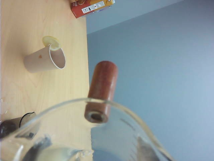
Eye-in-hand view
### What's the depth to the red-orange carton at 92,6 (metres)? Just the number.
0.9

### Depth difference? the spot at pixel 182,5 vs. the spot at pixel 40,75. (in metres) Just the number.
1.7

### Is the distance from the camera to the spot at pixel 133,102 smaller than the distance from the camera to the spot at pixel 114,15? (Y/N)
Y

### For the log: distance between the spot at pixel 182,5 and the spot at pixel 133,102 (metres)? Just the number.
1.5

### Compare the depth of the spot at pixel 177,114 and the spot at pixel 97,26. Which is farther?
spot at pixel 97,26

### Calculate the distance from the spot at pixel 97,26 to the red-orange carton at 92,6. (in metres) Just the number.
1.7

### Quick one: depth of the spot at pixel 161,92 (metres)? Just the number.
1.7

